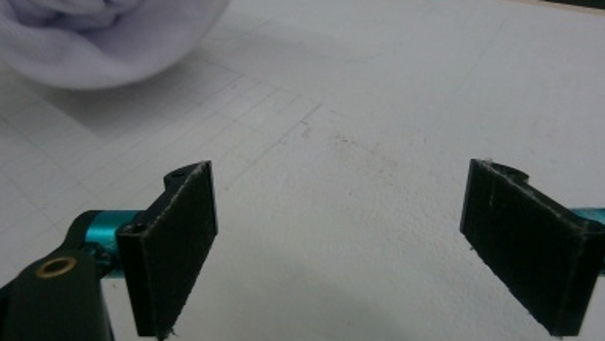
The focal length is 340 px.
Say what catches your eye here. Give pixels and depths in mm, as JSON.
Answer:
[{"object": "towel", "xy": [97, 35], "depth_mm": 229}]

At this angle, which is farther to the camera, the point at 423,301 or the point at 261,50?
the point at 261,50

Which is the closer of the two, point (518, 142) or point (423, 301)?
point (423, 301)

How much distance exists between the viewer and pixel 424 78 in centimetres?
26.0

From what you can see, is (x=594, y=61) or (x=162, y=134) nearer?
(x=162, y=134)

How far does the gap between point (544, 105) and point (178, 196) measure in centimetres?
25.2

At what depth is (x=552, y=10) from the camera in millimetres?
332

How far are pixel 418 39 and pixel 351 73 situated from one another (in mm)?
84

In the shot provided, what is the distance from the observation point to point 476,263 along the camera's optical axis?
153 millimetres

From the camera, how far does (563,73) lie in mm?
255

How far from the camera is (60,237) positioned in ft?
0.585

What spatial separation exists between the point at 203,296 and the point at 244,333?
0.085 ft

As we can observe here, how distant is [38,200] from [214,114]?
11.9cm

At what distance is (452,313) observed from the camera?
138 mm

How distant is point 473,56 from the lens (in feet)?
0.916

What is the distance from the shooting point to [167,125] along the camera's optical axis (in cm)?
24.0

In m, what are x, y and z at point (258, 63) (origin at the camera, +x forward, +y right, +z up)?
(0.294, -0.039, 0.094)

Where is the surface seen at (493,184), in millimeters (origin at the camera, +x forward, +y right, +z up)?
(86, 49, -4)
